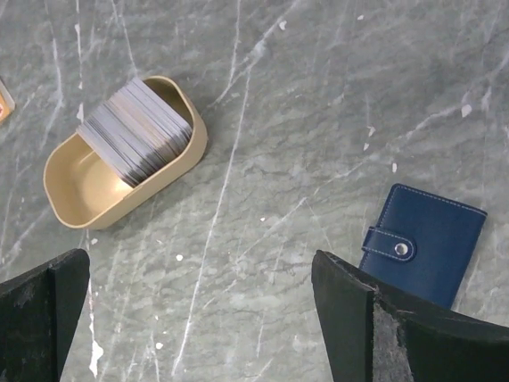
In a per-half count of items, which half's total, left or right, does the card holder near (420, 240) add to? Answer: right
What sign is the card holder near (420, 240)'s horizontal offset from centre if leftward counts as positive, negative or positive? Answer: negative
